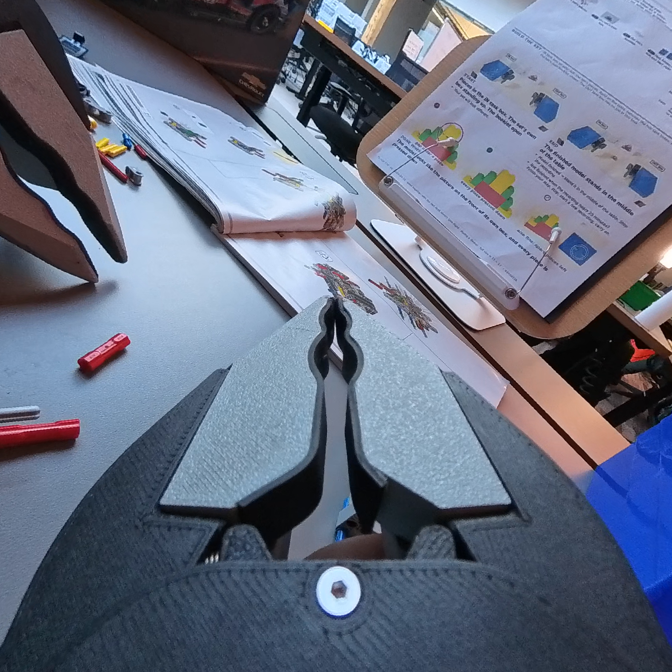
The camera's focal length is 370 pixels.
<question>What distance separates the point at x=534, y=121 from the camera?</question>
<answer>0.425 m.</answer>
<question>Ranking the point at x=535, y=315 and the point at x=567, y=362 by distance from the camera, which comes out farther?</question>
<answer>The point at x=567, y=362.</answer>
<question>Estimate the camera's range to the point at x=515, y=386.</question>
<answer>0.436 m.</answer>
